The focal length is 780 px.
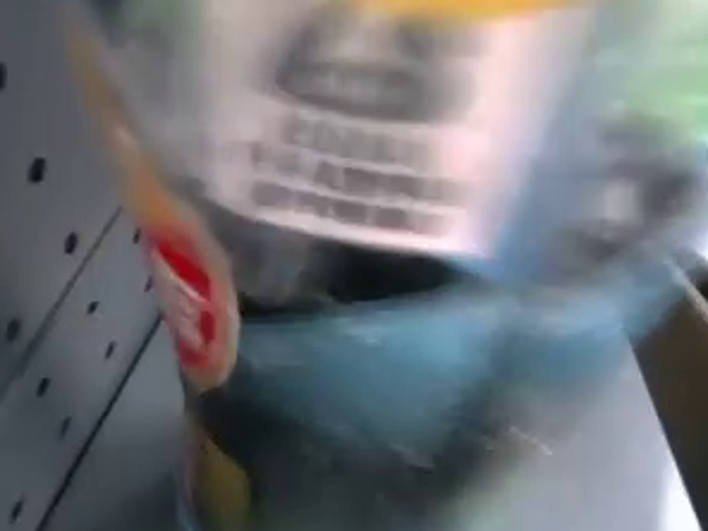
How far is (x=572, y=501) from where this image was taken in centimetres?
21.8

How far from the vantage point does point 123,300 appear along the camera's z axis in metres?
0.216

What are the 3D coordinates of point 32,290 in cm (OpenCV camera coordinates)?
(-7.3, 0.6, 17.1)

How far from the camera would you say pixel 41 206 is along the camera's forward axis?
168 millimetres

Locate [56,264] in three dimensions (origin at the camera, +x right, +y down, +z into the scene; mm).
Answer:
(-70, 0, 179)

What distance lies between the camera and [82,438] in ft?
0.700

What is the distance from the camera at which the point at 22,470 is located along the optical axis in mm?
186

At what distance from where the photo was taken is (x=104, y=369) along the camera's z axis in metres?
0.215

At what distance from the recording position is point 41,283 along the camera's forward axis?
0.175 metres

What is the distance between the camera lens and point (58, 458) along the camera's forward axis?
0.663ft

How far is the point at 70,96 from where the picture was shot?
0.167 m

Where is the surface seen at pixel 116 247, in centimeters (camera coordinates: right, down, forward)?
(-6.4, -0.5, 20.4)
